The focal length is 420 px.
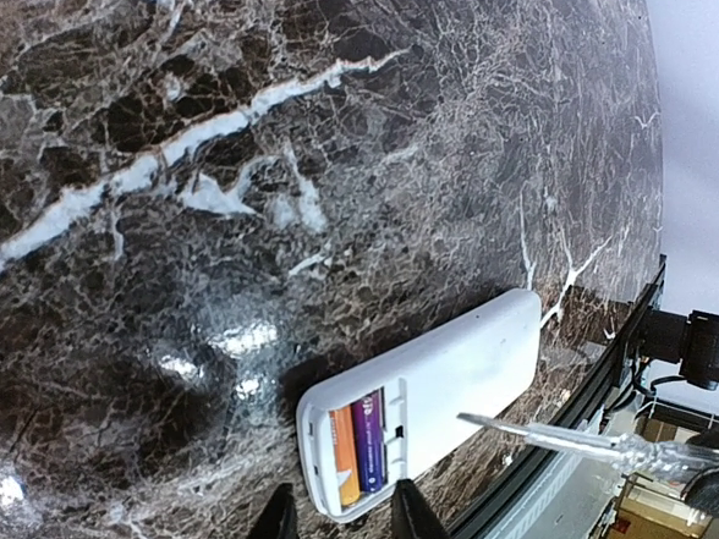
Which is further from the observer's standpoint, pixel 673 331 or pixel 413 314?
pixel 673 331

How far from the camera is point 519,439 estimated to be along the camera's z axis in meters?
0.250

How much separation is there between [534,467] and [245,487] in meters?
0.258

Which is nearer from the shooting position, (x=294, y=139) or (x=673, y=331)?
(x=294, y=139)

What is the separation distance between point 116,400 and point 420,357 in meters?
0.094

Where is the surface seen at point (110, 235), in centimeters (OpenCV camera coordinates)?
(-5.6, -0.8, 8.3)

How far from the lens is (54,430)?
0.078 m

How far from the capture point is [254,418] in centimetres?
11.6

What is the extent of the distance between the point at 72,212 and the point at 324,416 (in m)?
0.086

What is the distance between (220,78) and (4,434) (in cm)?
10.4

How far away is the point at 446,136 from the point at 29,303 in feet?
0.478

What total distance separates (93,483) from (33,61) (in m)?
0.104

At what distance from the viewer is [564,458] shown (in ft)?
1.074

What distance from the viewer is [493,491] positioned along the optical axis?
0.242 m

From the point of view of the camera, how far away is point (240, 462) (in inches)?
4.52

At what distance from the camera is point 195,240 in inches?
3.84

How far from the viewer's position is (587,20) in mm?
251

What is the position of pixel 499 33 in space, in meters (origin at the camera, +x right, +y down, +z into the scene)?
(0.068, -0.112, 0.171)

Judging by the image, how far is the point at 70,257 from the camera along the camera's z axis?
7.8 cm

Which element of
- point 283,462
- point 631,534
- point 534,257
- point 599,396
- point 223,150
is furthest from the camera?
point 631,534

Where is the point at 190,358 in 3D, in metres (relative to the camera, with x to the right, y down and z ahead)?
(-0.044, 0.023, 0.101)

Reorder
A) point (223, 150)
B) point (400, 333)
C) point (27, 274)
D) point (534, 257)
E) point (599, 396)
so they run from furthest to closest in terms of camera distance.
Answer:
point (599, 396) → point (534, 257) → point (400, 333) → point (223, 150) → point (27, 274)

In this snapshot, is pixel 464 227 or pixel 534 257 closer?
pixel 464 227
